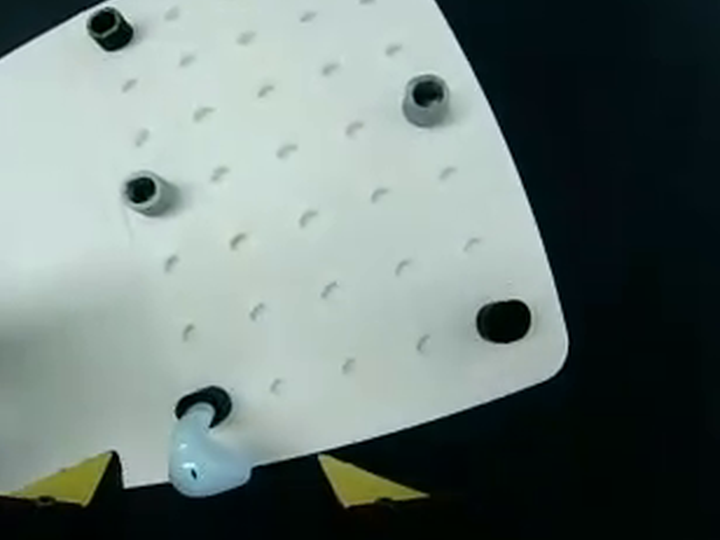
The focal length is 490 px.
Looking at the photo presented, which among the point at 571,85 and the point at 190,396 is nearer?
the point at 190,396

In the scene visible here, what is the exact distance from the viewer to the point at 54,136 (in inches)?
5.18

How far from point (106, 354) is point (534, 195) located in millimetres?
133

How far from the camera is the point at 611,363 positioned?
13.6 centimetres

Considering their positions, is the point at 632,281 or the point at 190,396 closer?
the point at 190,396

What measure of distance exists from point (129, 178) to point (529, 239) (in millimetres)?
109

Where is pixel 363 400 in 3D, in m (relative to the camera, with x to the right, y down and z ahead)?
(0.002, 0.034, 0.126)

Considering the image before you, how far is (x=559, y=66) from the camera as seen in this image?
5.67 inches

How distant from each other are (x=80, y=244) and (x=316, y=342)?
7.6cm

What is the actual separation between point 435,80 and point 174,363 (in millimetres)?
103

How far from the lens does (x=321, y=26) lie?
136 millimetres

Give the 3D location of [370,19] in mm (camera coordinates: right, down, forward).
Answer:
(7, -74, 136)

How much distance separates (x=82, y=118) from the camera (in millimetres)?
132

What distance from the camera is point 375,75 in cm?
13.4

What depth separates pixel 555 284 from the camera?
137 mm

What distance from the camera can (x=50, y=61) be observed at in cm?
13.5

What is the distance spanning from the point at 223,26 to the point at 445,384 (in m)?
0.122

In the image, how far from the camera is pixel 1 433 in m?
0.122

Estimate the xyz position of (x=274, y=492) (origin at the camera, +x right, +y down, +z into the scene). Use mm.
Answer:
(-22, 64, 131)

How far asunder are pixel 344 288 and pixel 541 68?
0.096 m
